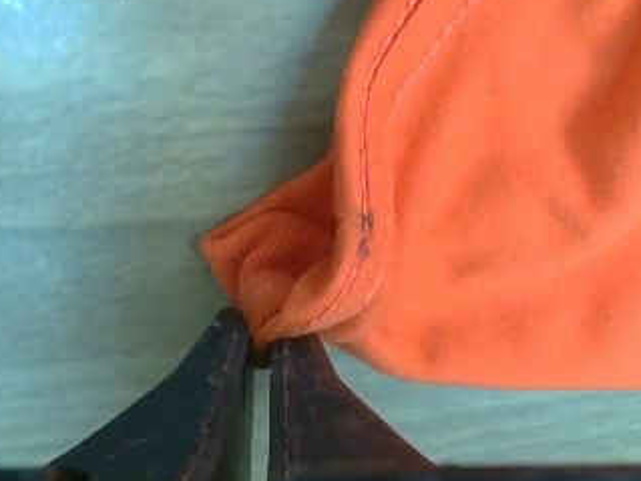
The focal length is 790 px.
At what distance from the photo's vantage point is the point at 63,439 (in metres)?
0.154

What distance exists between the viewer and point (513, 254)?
15.6 centimetres

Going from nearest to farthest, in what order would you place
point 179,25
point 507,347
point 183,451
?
1. point 183,451
2. point 179,25
3. point 507,347

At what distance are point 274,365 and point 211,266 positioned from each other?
39 mm

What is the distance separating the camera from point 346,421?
0.296ft

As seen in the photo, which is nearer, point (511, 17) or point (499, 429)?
point (511, 17)

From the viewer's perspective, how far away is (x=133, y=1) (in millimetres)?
131

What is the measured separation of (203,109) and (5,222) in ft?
0.135

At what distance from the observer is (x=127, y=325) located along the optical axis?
0.149 m

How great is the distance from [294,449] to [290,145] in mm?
73

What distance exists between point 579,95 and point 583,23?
0.044ft

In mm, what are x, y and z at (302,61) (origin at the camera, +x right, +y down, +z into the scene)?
(-3, -32, 139)

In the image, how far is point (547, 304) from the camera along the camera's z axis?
0.163 meters

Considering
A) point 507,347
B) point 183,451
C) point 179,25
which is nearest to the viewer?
point 183,451

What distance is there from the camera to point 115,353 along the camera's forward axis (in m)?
0.150

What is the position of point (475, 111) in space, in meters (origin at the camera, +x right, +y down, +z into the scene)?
(0.029, -0.024, 0.148)

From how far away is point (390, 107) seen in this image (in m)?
0.144

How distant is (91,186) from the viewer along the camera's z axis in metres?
0.140

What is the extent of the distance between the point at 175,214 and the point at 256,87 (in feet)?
0.090

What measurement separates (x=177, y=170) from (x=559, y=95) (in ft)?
0.240

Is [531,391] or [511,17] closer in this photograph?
[511,17]

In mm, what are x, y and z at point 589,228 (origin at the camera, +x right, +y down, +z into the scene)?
(53, -2, 156)
